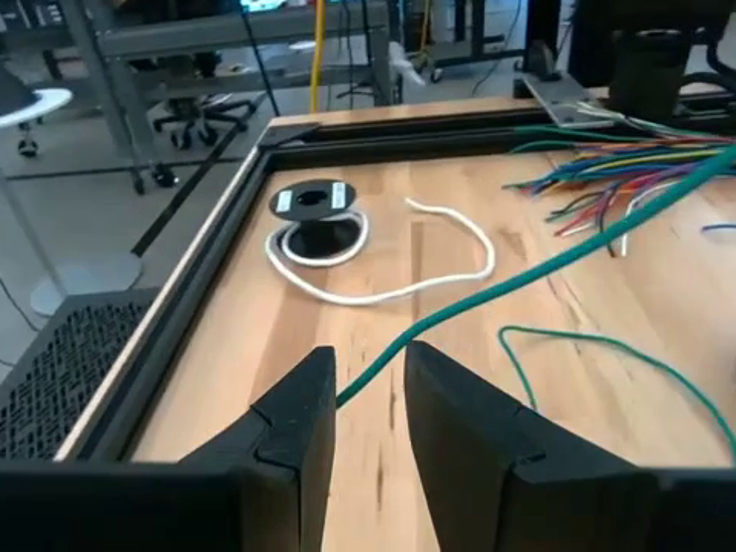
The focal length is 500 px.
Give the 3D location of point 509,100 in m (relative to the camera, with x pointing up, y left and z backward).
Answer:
(0.212, -0.169, -0.615)

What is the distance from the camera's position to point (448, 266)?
349 millimetres

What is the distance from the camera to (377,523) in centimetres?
20.5

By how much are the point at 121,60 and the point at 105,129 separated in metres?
1.409

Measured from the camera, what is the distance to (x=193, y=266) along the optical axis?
342 mm

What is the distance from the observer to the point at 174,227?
2027 mm

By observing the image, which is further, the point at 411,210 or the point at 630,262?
the point at 411,210

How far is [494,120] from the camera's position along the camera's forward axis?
0.524 m

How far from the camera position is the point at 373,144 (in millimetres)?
499

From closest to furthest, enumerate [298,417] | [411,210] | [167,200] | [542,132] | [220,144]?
1. [298,417]
2. [411,210]
3. [542,132]
4. [167,200]
5. [220,144]

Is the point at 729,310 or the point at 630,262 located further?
the point at 630,262

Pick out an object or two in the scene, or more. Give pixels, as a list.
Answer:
- white cord [422, 287]

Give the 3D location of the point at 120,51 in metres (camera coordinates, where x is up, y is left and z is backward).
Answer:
(0.949, 1.047, -2.013)

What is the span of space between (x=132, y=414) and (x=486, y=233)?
10.52 inches

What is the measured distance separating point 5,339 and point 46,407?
1307mm

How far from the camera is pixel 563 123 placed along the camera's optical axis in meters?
0.475

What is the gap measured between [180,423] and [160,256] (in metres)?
1.746

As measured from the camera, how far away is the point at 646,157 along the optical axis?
42.8 centimetres
